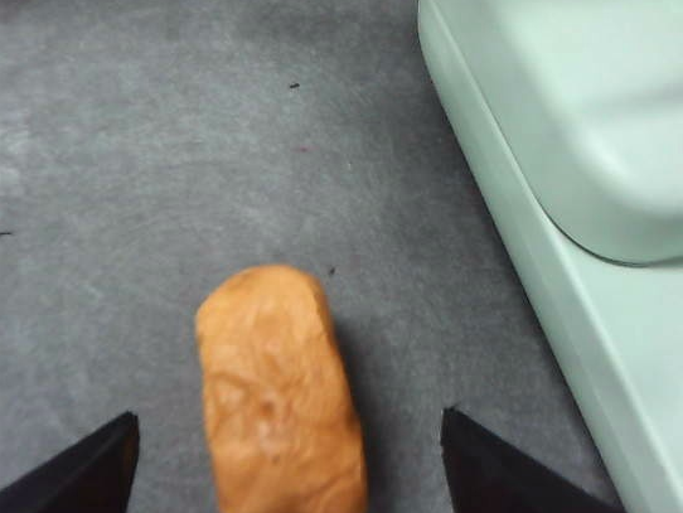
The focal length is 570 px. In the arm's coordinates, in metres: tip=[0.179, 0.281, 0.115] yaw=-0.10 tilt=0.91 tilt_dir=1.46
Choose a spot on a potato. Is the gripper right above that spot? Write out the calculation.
Potato: pixel (281, 421)
Spot straight below the gripper: (287, 481)
Error right in the image ~ -0.002 m
Error up in the image ~ 0.016 m
Image right, in the arm's axes = (cos(yaw), sin(yaw)) = (cos(-0.10), sin(-0.10)) = (0.995, -0.100)
Image up, in the arm's axes = (-sin(yaw), cos(yaw)) = (0.100, 0.995)
Move = error right * image right + error up * image up = -0.002 * (0.995, -0.100) + 0.016 * (0.100, 0.995) = (0.000, 0.016) m
New position = tip + move = (0.179, 0.281) + (0.000, 0.016) = (0.179, 0.297) m
Length of the move = sqrt(0.000**2 + 0.016**2) = 0.016 m
Lined up (within 0.02 m)? 0.016 < 0.02, so yes
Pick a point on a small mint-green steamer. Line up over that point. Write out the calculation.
Small mint-green steamer: pixel (558, 83)
Spot straight below the gripper: (287, 481)
Error right in the image ~ 0.083 m
Error up in the image ~ 0.113 m
Image right, in the arm's axes = (cos(yaw), sin(yaw)) = (cos(-0.10), sin(-0.10)) = (0.995, -0.100)
Image up, in the arm's axes = (-sin(yaw), cos(yaw)) = (0.100, 0.995)
Move = error right * image right + error up * image up = 0.083 * (0.995, -0.100) + 0.113 * (0.100, 0.995) = (0.094, 0.104) m
New position = tip + move = (0.179, 0.281) + (0.094, 0.104) = (0.273, 0.385) m
Length of the move = sqrt(0.094**2 + 0.104**2) = 0.140 m
Already lined up (within 0.02 m)? 0.140 >= 0.02, so no
